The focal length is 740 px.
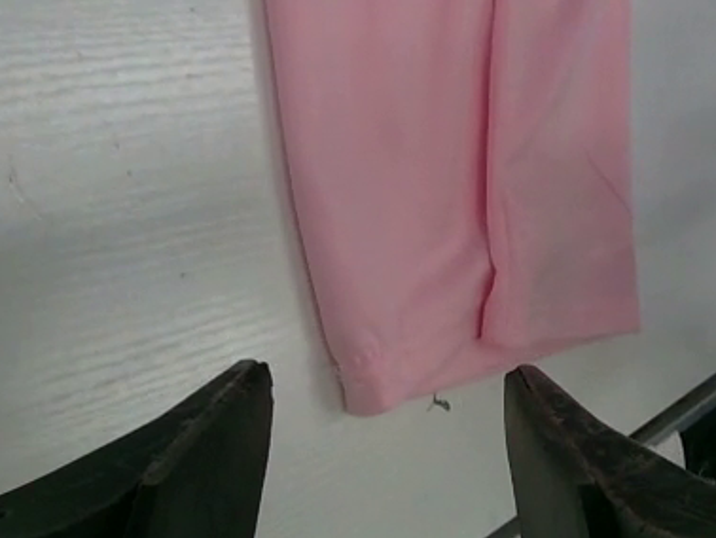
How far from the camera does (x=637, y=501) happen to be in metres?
0.07

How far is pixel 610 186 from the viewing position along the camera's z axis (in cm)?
37.7

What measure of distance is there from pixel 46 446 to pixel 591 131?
0.28 m

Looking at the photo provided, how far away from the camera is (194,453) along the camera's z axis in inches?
4.02

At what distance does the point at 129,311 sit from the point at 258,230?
0.05 meters

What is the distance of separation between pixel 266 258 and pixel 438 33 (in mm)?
121

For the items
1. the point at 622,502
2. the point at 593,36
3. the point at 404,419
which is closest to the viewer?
the point at 622,502

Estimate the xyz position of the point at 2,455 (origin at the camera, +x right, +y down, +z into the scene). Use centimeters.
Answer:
(-9.6, 5.1, 20.6)

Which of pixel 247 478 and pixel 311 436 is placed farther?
pixel 311 436

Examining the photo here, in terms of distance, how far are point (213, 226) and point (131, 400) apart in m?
0.06

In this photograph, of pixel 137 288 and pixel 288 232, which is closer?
pixel 137 288

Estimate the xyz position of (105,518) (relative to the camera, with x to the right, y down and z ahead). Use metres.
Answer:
(-0.025, 0.025, 0.075)

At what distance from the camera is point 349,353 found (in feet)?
0.87

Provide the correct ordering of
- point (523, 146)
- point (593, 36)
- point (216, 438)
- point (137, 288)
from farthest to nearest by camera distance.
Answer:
point (593, 36) → point (523, 146) → point (137, 288) → point (216, 438)

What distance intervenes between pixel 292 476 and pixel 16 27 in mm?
165

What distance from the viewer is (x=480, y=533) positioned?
32.9 cm

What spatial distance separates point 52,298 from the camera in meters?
0.21

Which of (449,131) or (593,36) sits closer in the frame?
(449,131)

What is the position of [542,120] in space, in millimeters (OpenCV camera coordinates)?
(85, -68, 337)

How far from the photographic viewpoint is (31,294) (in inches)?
8.28

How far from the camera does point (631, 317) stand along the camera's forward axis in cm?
37.5

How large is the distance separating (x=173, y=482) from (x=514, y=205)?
0.24 m

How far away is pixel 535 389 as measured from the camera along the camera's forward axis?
12.1 cm
